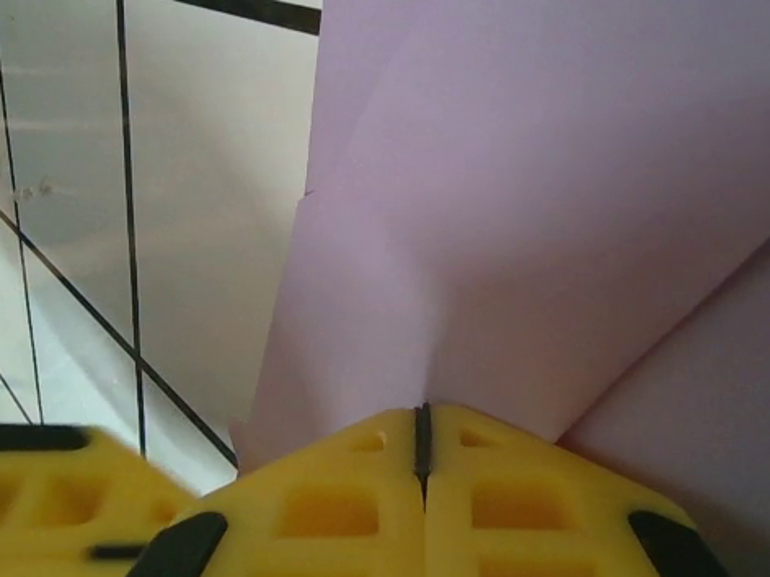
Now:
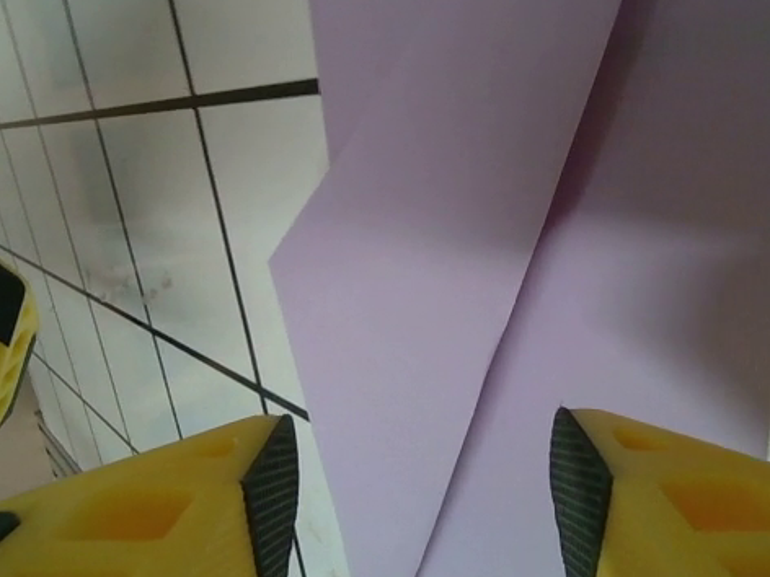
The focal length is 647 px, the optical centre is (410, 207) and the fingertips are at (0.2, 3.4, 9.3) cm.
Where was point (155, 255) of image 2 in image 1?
[37, 150]
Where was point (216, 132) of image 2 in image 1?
[139, 29]
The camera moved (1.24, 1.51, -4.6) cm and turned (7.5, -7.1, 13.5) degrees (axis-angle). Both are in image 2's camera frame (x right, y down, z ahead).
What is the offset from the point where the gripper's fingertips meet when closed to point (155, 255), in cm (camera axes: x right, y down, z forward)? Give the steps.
In image 1: (37, 150)
Lens distortion: small
Corrected for the turn = (37, 150) rotated by (-7.5, 7.1, -13.5) degrees = (142, 310)
Disparity in y = 310 - 255 = 55 px
Pixels from centre = 310 - 207 = 103 px
Depth = (focal length · move down - pixels from centre · move ahead) / disparity = (647 · 1.51 - 103 · (-4.6)) / 55 = (976.97 - (-473.8)) / 55 = 1450.77 / 55 = 26.4 cm
Right of the camera = (x - centre x) · depth / focal length = (155 - 410) · 26.4 / 647 = -10.4 cm
Down from the camera = (y - centre y) · depth / focal length = (255 - 207) · 26.4 / 647 = 2.0 cm
Offset = (right, down, depth) - fingertips = (-10.4, 2.0, 26.4) - (0.2, 3.4, 9.3) = (-10.6, -1.4, 17.1) cm
Would closing now pinch that exact spot? no
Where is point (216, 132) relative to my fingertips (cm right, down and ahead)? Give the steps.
In image 1: (139, 29)
Lens distortion: small
Corrected for the turn = (139, 29) rotated by (-7.5, 7.1, -13.5) degrees = (211, 177)
Disparity in y = 177 - 132 = 45 px
Pixels from centre = 177 - 207 = -30 px
Depth = (focal length · move down - pixels from centre · move ahead) / disparity = (647 · 1.51 - (-30) · (-4.6)) / 45 = (976.97 - 138) / 45 = 838.97 / 45 = 18.6 cm
Right of the camera = (x - centre x) · depth / focal length = (216 - 410) · 18.6 / 647 = -5.6 cm
Down from the camera = (y - centre y) · depth / focal length = (132 - 207) · 18.6 / 647 = -2.2 cm
Offset = (right, down, depth) - fingertips = (-5.6, -2.2, 18.6) - (0.2, 3.4, 9.3) = (-5.8, -5.6, 9.3) cm
Would closing now pinch that exact spot? no
